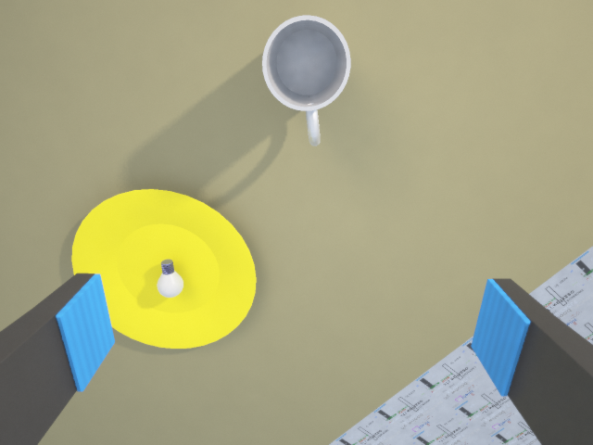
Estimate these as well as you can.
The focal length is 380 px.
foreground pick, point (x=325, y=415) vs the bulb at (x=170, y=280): bulb at (x=170, y=280)
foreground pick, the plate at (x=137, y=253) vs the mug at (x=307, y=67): mug
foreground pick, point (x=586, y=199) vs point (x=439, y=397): point (x=586, y=199)
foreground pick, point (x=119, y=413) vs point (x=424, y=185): point (x=424, y=185)
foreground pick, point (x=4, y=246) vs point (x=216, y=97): point (x=216, y=97)
